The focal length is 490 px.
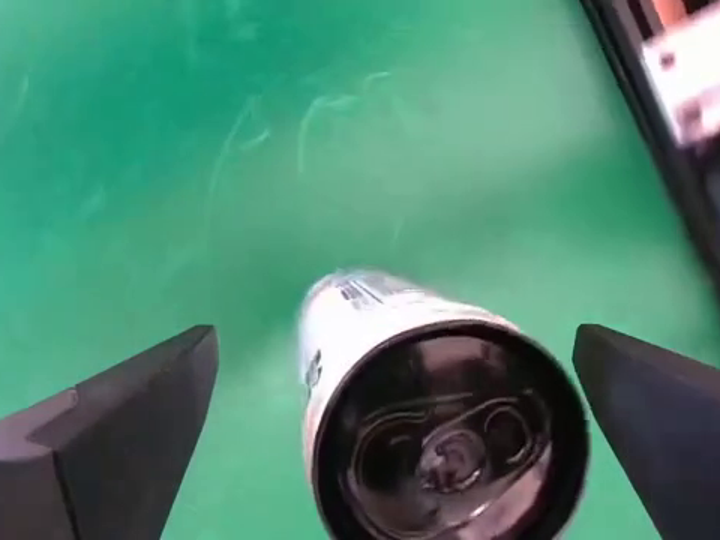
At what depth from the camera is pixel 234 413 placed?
240 millimetres

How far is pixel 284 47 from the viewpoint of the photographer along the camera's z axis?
0.767ft

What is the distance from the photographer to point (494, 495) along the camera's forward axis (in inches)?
4.21

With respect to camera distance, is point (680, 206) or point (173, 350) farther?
point (680, 206)

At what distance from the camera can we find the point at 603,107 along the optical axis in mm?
253

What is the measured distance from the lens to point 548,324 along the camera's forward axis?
0.839 feet

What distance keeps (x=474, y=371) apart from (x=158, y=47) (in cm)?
21.1

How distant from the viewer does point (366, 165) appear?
241 millimetres

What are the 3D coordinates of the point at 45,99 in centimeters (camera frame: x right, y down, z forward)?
(-14.5, -7.9, 22.4)

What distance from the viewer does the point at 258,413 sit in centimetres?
24.1

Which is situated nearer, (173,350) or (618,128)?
(173,350)

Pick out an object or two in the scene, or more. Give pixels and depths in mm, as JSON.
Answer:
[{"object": "white can", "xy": [428, 408], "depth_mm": 106}]

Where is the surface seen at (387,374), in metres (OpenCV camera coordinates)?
(0.006, 0.023, 0.106)

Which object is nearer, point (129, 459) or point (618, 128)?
point (129, 459)

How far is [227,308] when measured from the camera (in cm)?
23.7

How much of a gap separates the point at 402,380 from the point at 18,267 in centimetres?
20.9

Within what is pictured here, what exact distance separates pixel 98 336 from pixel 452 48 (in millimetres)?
222

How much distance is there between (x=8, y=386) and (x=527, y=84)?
29.3cm
